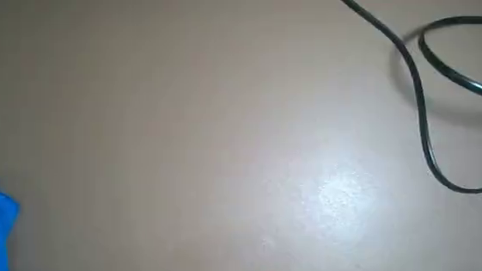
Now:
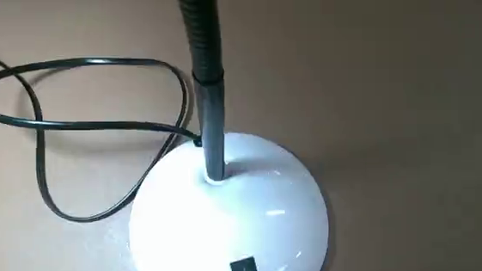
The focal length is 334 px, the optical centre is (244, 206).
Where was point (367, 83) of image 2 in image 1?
out of view
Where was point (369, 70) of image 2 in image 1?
out of view
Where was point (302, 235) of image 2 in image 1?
out of view
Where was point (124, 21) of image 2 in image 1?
out of view
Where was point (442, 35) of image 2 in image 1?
out of view
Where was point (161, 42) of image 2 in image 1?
out of view
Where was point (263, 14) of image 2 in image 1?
out of view
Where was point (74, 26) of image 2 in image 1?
out of view
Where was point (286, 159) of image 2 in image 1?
out of view
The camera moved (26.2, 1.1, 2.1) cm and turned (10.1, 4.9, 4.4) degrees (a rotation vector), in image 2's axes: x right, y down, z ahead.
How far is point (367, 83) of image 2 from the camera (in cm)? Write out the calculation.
In image 1: out of view, so can't triangulate
Estimated depth ≈ 27.3 cm
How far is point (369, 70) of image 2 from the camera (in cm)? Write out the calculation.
In image 1: out of view, so can't triangulate
Estimated depth ≈ 27.7 cm
